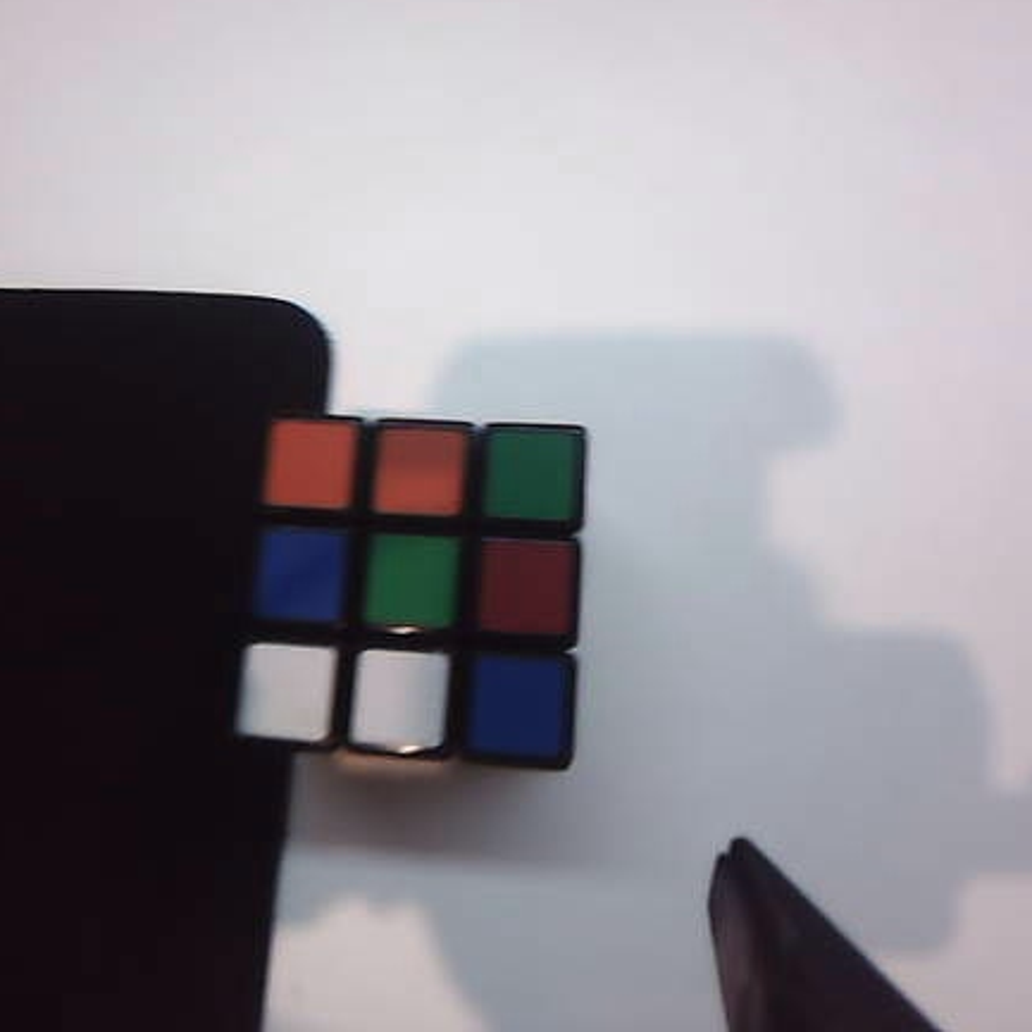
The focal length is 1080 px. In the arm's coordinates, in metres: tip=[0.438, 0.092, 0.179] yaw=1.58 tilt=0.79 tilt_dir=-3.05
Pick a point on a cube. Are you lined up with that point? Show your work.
Cube: at (413, 568)
Spot straight below the gripper: (432, 781)
Offset right in the image: about 0.000 m
Offset up in the image: about 0.039 m
Image right, in the arm's axes = (cos(yaw), sin(yaw)) = (cos(1.58), sin(1.58)) = (-0.009, 1.000)
Image up, in the arm's axes = (-sin(yaw), cos(yaw)) = (-1.000, -0.009)
Move = offset right * image right + offset up * image up = 0.000 * (-0.009, 1.000) + 0.039 * (-1.000, -0.009) = (-0.039, 0.000) m
Goal = tip + move = (0.438, 0.092) + (-0.039, 0.000) = (0.399, 0.092) m
Distance to move = sqrt((-0.039)^2 + 0.000^2) = 0.039 m
Lined up (within 0.02 m)? 0.039 >= 0.02, so no
